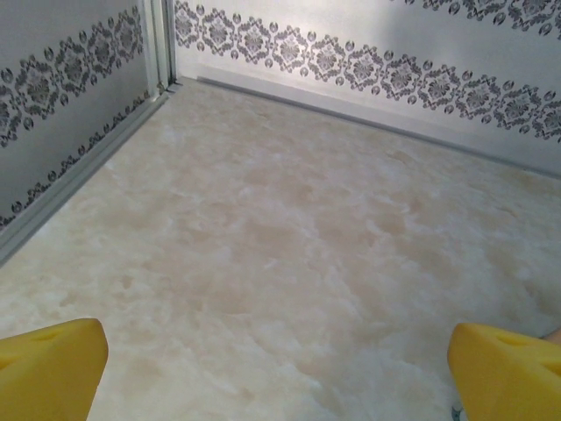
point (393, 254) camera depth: 15.0 inches
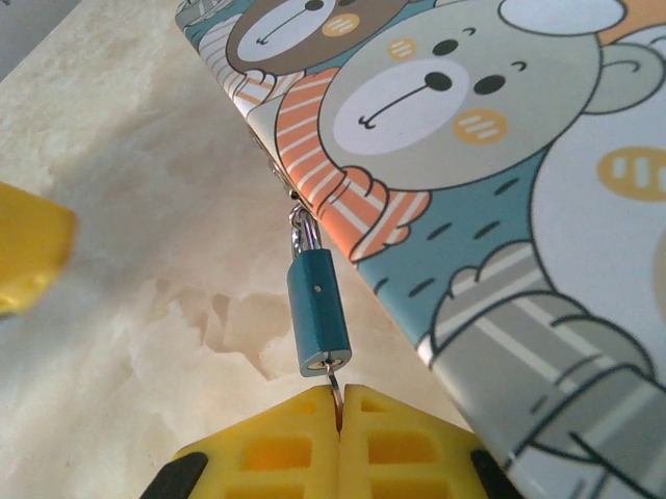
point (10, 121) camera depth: 15.0 inches
